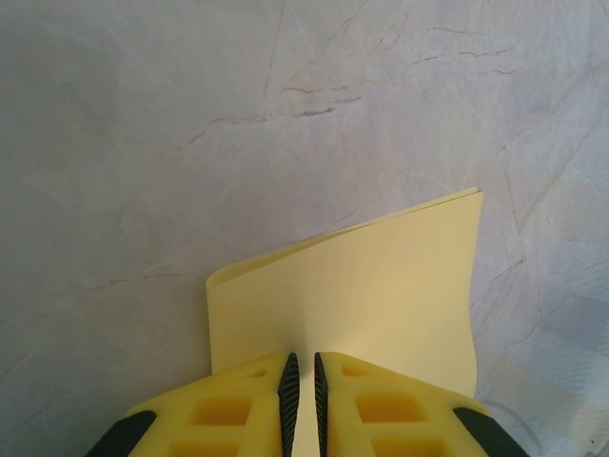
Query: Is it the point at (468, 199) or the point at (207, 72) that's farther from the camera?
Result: the point at (468, 199)
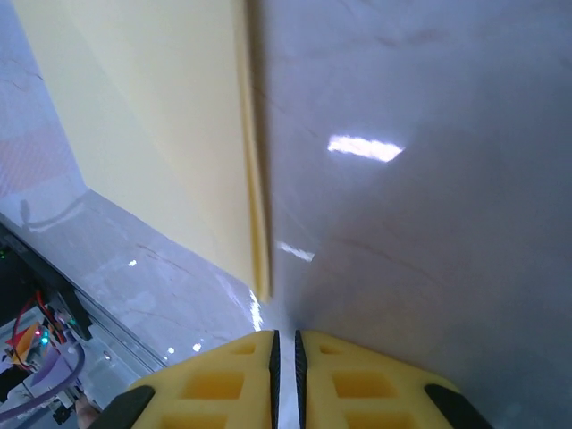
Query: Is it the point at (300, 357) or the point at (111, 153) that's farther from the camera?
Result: the point at (111, 153)
